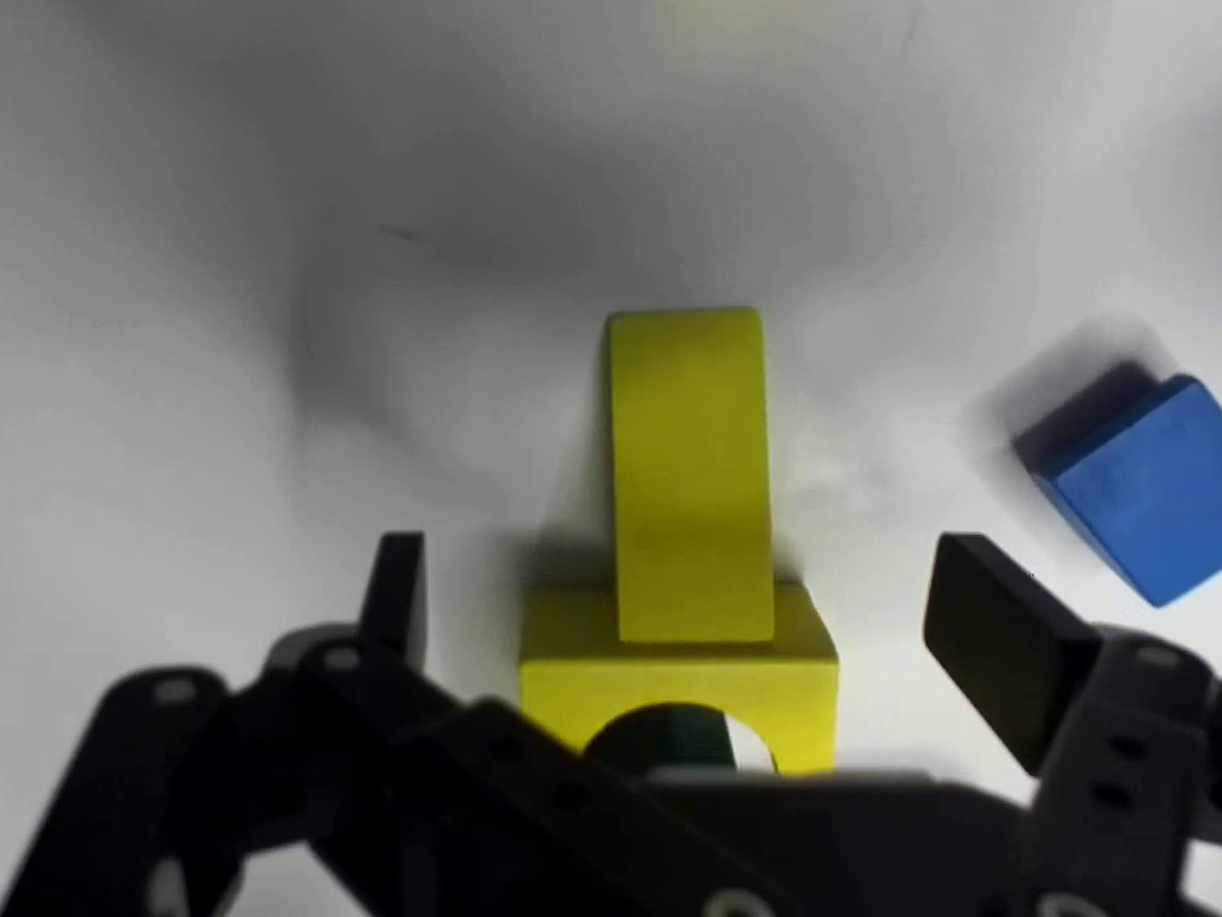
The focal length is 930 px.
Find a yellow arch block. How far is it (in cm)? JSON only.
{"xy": [556, 693], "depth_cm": 18.3}
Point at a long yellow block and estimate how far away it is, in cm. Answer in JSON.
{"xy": [691, 471], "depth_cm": 18.6}
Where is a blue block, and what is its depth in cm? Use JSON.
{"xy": [1171, 492], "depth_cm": 17.9}
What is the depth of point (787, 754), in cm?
18.2
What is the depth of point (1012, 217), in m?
0.175
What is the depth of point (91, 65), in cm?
17.6
